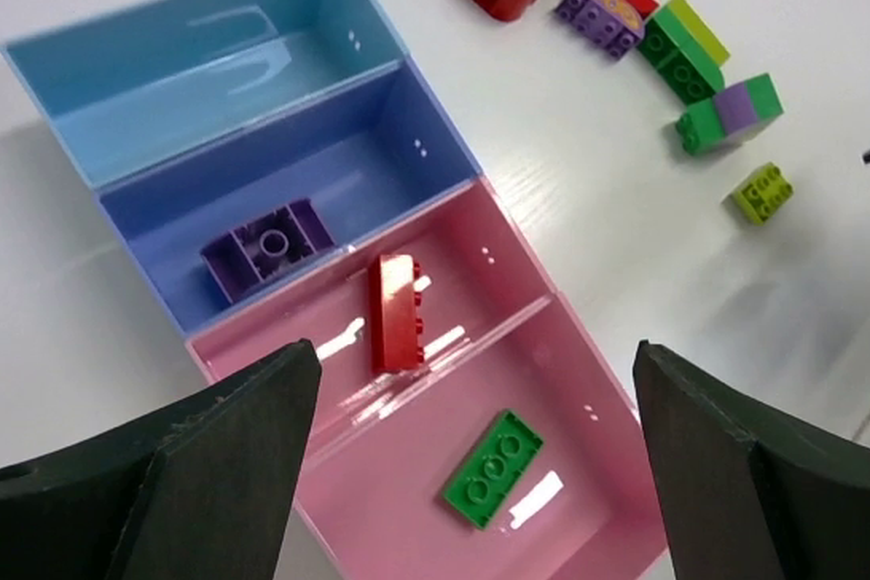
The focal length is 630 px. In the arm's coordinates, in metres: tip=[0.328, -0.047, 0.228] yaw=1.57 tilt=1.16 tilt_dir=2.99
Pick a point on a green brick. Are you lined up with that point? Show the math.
Green brick: pixel (486, 478)
Going straight down, the gripper lands at: (380, 403)
Error right in the picture ≈ 0.072 m
Error up in the picture ≈ -0.039 m
Picture right, in the arm's axes = (cos(yaw), sin(yaw)) = (cos(1.57), sin(1.57)) = (0.001, 1.000)
Picture up, in the arm's axes = (-sin(yaw), cos(yaw)) = (-1.000, 0.001)
Move = error right × picture right + error up × picture up = 0.072 × (0.001, 1.000) + (-0.039) × (-1.000, 0.001) = (0.039, 0.072) m
Goal = tip + move = (0.328, -0.047) + (0.039, 0.072) = (0.367, 0.025) m
Length of the move = √(0.039² + 0.072²) = 0.082 m
Lined up (within 0.02 m)? 0.082 ≥ 0.02, so no
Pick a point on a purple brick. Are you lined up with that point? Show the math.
Purple brick: pixel (266, 247)
Going straight down, the gripper lands at: (380, 403)
Error right in the picture ≈ -0.057 m
Error up in the picture ≈ 0.081 m
Picture right, in the arm's axes = (cos(yaw), sin(yaw)) = (cos(1.57), sin(1.57)) = (0.001, 1.000)
Picture up, in the arm's axes = (-sin(yaw), cos(yaw)) = (-1.000, 0.001)
Move = error right × picture right + error up × picture up = -0.057 × (0.001, 1.000) + 0.081 × (-1.000, 0.001) = (-0.081, -0.057) m
Goal = tip + move = (0.328, -0.047) + (-0.081, -0.057) = (0.247, -0.104) m
Length of the move = √((-0.081)² + (-0.057)²) = 0.099 m
Lined up (within 0.02 m)? 0.099 ≥ 0.02, so no
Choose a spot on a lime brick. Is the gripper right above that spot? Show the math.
Lime brick: pixel (677, 5)
Going straight down, the gripper lands at: (380, 403)
Error right in the picture ≈ 0.219 m
Error up in the picture ≈ 0.303 m
Picture right, in the arm's axes = (cos(yaw), sin(yaw)) = (cos(1.57), sin(1.57)) = (0.001, 1.000)
Picture up, in the arm's axes = (-sin(yaw), cos(yaw)) = (-1.000, 0.001)
Move = error right × picture right + error up × picture up = 0.219 × (0.001, 1.000) + 0.303 × (-1.000, 0.001) = (-0.303, 0.219) m
Goal = tip + move = (0.328, -0.047) + (-0.303, 0.219) = (0.025, 0.172) m
Length of the move = √((-0.303)² + 0.219²) = 0.374 m
Lined up (within 0.02 m)? 0.374 ≥ 0.02, so no
